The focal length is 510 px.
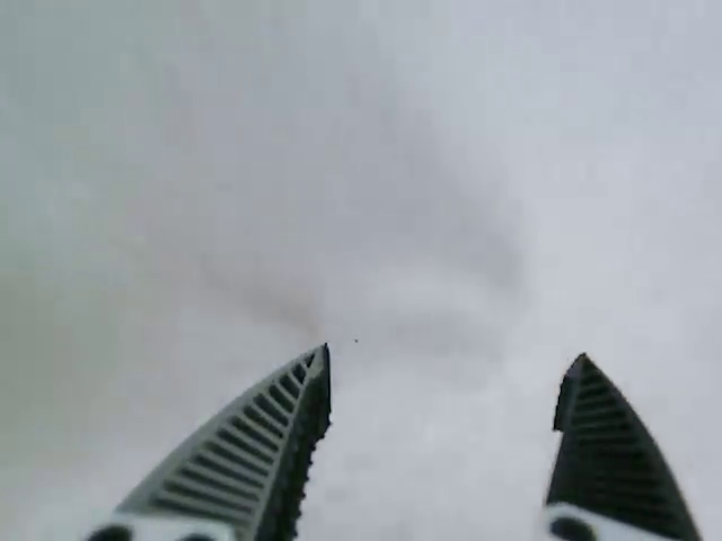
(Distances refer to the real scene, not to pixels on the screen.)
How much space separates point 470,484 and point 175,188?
0.11 metres

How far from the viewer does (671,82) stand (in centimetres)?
13.5

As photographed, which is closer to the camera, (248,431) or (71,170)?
(248,431)

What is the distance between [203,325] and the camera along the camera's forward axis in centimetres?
12.9

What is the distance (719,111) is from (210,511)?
0.16 meters

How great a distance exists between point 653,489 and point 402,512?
0.08m

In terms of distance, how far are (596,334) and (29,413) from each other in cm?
15.0

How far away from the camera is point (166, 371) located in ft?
0.42

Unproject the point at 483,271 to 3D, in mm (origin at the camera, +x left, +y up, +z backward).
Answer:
(-33, 0, -135)

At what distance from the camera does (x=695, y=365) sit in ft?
0.48

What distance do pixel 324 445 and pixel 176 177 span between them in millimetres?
79

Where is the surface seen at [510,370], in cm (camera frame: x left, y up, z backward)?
(-4.1, -2.7, -14.0)

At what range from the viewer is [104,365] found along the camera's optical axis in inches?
5.03

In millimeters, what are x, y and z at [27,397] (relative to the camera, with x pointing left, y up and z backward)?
(83, -31, -127)

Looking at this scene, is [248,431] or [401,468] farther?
[401,468]

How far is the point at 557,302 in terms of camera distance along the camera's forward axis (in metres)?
0.14

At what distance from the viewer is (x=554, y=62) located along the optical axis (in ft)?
0.43

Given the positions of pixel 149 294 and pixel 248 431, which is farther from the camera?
pixel 149 294

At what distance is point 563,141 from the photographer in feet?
0.44

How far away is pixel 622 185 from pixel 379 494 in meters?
0.11

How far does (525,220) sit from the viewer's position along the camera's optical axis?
13.5 cm
